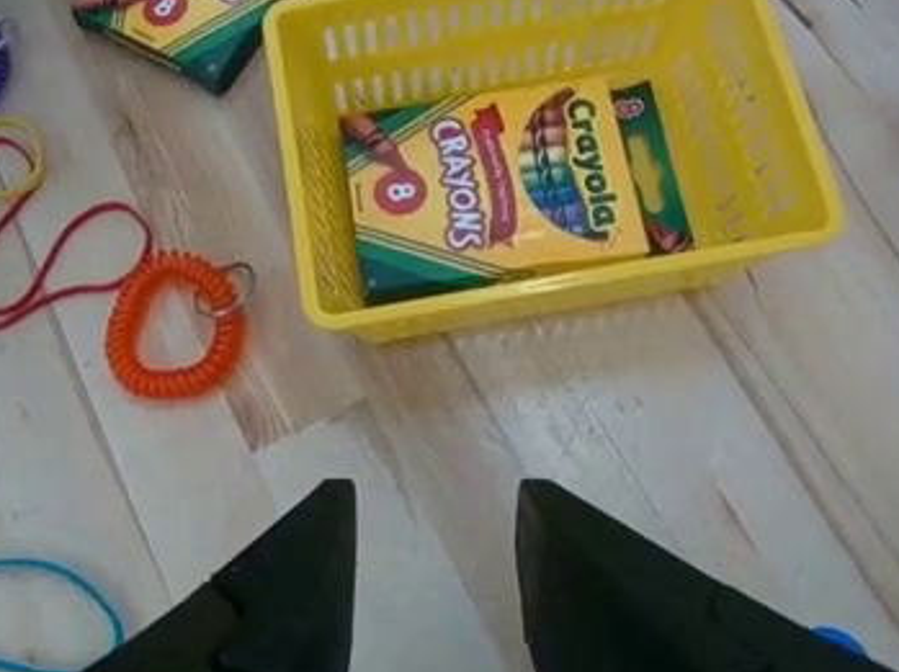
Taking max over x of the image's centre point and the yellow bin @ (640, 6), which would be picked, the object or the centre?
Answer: the object
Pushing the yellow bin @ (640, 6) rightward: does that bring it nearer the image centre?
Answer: no
